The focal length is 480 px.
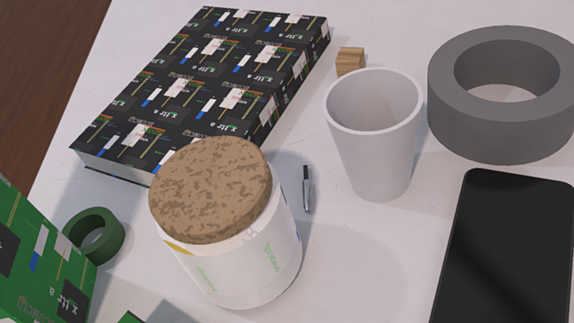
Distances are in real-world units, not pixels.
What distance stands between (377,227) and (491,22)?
0.886 ft

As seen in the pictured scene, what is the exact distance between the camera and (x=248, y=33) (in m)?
0.514

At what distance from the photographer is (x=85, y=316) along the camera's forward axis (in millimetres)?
355

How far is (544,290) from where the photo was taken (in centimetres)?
29.4

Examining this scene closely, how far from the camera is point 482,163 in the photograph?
0.376 metres

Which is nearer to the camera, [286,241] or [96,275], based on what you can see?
[286,241]

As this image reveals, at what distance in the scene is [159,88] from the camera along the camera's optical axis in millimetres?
482

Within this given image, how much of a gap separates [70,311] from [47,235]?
0.186 ft

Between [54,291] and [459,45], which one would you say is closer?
[54,291]

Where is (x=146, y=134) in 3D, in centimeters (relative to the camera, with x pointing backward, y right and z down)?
(-43.9, -12.9, -2.5)

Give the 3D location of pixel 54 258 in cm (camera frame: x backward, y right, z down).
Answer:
(-33.3, -16.2, 6.8)

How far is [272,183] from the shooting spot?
11.53 inches

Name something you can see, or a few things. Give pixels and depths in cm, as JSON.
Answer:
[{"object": "book", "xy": [205, 90], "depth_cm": 46.4}, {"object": "block", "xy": [349, 60], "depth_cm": 45.8}, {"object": "plug", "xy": [307, 191], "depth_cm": 38.5}]

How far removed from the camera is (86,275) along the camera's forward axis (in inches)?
14.51

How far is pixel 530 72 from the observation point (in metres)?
0.402

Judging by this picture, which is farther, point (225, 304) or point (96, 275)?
point (96, 275)

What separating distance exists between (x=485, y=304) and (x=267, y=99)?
0.245 meters

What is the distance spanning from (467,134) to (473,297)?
12.4 cm
